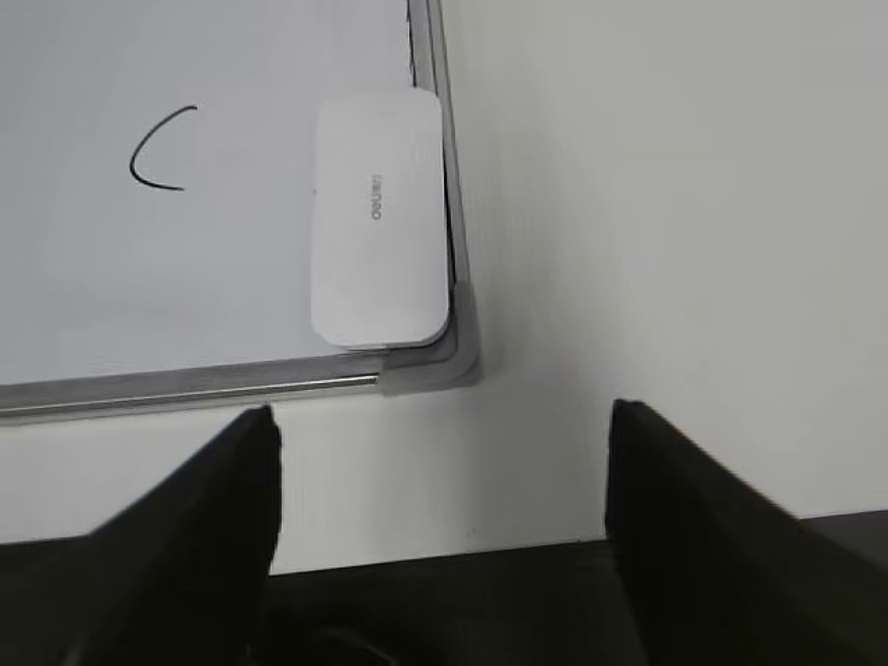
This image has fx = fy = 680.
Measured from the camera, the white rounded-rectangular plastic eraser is 30 centimetres away.
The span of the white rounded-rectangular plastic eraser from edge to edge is 6 centimetres.
